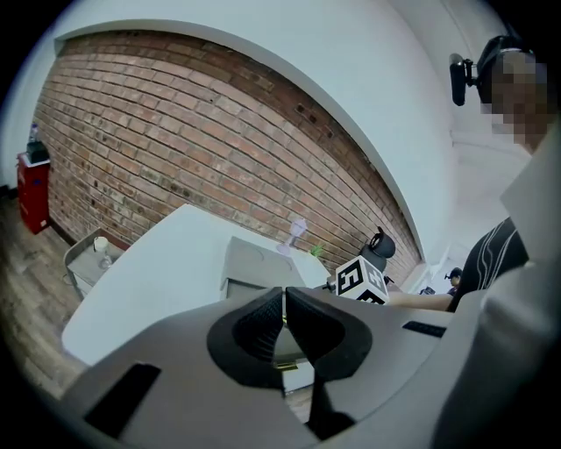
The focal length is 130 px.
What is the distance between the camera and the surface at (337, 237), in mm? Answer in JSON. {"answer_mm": 837}
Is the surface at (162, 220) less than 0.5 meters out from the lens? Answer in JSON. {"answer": true}
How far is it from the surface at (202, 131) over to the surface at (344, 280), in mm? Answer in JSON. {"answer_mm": 661}
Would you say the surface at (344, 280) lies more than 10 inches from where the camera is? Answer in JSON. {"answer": false}
